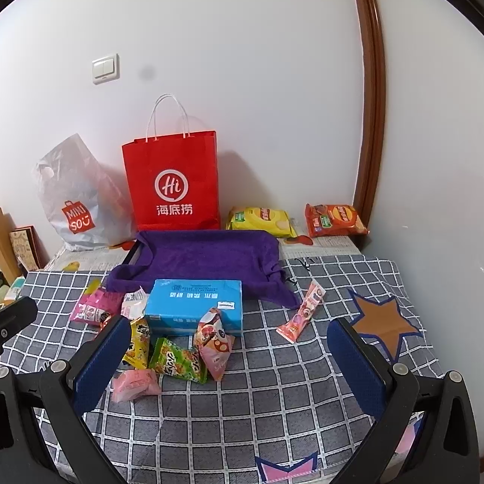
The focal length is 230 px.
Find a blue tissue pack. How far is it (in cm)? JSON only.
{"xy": [177, 303], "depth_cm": 35.1}
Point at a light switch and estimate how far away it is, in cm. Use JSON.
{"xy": [108, 69], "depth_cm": 44.3}
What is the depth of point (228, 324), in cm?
33.6
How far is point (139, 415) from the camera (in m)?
0.241
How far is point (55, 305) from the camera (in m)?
0.397
